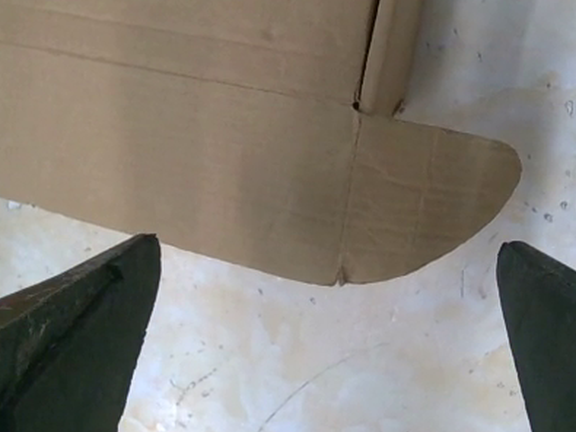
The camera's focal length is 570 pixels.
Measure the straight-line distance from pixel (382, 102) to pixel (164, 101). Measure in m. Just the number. 0.070
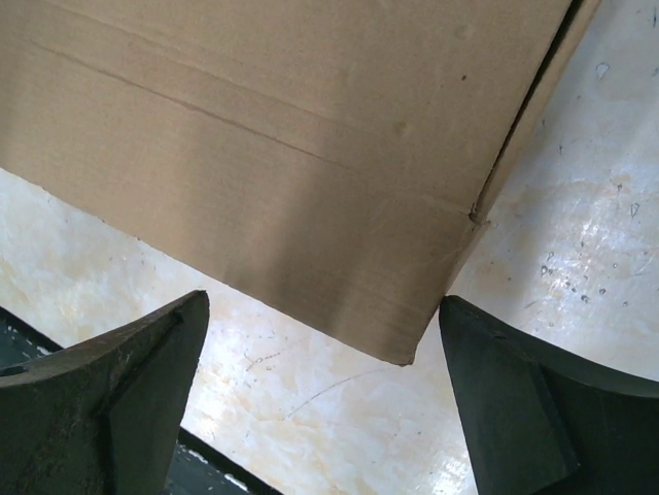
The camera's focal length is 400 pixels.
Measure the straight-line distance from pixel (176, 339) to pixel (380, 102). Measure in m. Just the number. 0.093
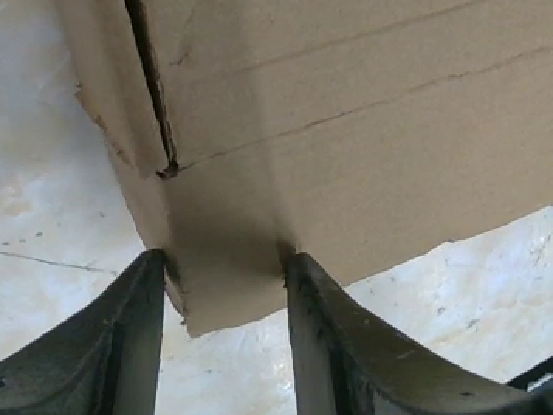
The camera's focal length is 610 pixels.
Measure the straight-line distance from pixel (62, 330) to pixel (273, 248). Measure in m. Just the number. 0.060
